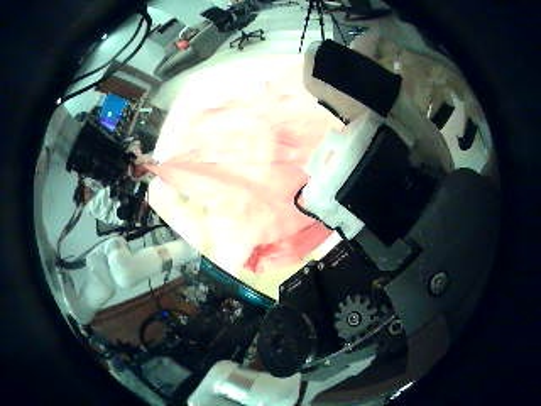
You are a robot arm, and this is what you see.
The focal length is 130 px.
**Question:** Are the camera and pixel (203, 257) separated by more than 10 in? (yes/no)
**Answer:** yes

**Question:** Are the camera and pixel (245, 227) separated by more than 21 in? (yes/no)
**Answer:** no

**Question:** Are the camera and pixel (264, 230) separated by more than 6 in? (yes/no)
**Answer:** yes

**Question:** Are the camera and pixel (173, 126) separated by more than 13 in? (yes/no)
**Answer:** yes

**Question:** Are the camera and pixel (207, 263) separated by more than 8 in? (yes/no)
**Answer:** yes

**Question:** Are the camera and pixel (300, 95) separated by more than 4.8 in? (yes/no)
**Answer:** yes

